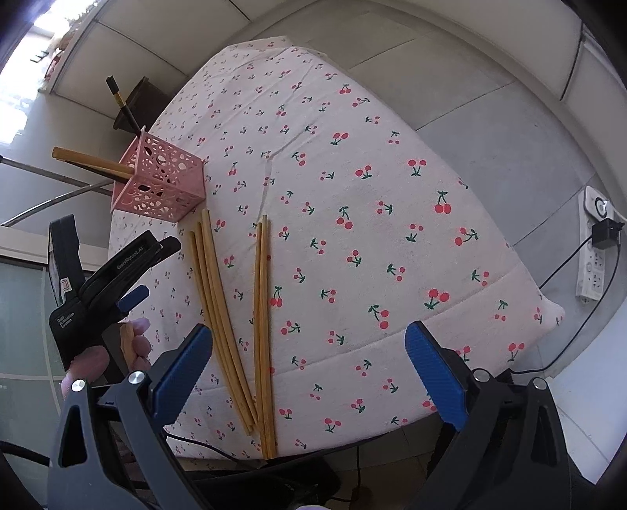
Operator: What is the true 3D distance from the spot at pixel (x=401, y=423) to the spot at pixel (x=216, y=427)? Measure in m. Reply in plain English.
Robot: The distance of the spot at pixel (x=401, y=423) from the spot at pixel (x=216, y=427) is about 0.207 m.
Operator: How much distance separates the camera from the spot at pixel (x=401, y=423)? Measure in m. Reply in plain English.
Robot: The distance from the camera to the spot at pixel (x=401, y=423) is 0.141 m.
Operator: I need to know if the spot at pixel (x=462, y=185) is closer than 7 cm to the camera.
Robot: Nope.
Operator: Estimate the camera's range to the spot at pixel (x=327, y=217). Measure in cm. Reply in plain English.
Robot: From where the picture was taken, the spot at pixel (x=327, y=217) is about 19.1 cm away.
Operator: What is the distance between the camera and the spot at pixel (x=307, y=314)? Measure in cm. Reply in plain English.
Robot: From where the picture was taken, the spot at pixel (x=307, y=314) is about 18.7 cm away.
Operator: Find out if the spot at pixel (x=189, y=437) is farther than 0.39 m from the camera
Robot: Nope.
